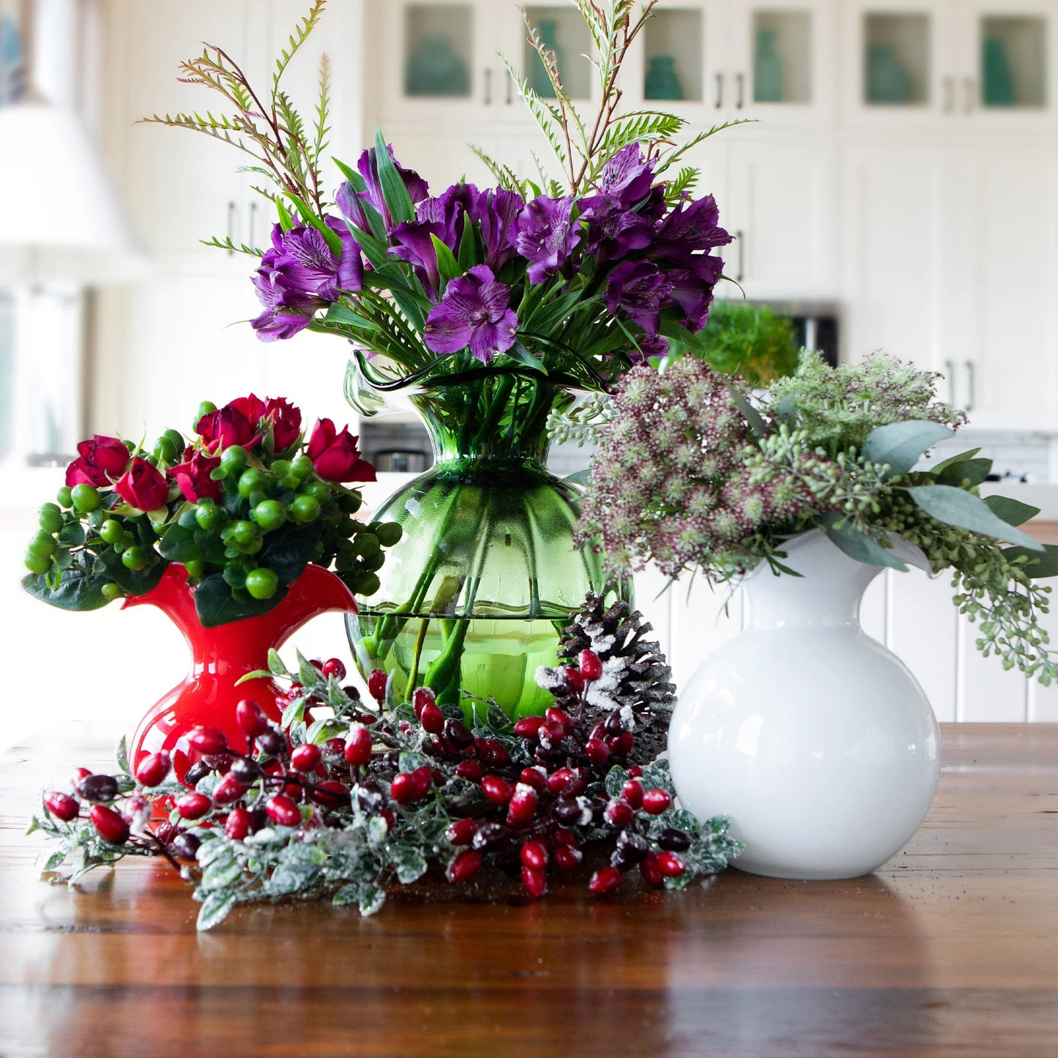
From this photo, how wide is the purple alstroemeria flower @ (x=473, y=316)? ~0.055 m
the green glass vase @ (x=479, y=550), width ~0.156 m
How wide is the red glass vase @ (x=225, y=660) from the gripper's point of view? ~0.101 m
For the log: distance between the white glass vase @ (x=808, y=725) and the green glass vase @ (x=479, y=550)? ~0.258 m
